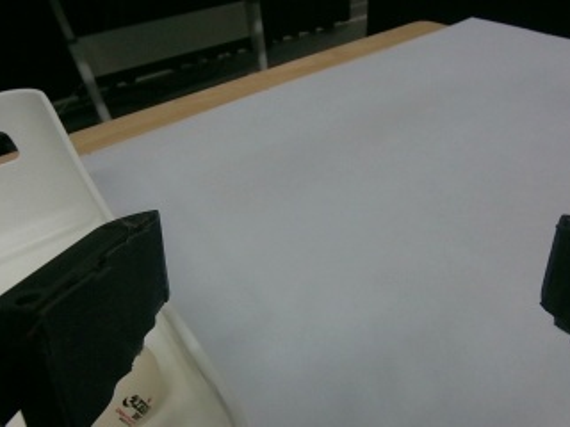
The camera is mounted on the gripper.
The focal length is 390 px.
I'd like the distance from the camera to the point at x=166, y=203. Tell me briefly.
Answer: About 30.9 cm.
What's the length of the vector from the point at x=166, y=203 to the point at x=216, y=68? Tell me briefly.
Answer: About 197.2 cm.
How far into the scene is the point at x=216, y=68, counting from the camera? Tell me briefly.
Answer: 210.4 cm or so.
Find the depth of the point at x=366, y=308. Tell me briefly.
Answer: About 21.9 cm.
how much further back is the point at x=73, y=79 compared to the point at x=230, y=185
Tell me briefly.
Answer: The point at x=73, y=79 sits 123.9 cm further back.
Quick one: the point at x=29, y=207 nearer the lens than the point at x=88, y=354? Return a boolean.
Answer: False
